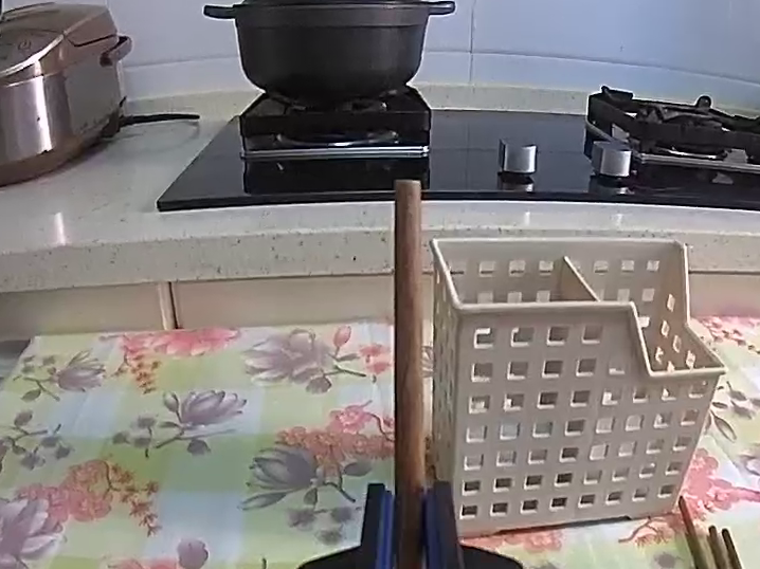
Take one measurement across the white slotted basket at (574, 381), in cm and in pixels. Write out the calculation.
Real size ≈ 15.9 cm
Edges: (576, 240), (576, 522)
Apparent size = 522 - 240 = 282 px
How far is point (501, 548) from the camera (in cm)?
34.8
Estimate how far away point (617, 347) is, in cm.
29.6
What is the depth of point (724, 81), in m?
1.043
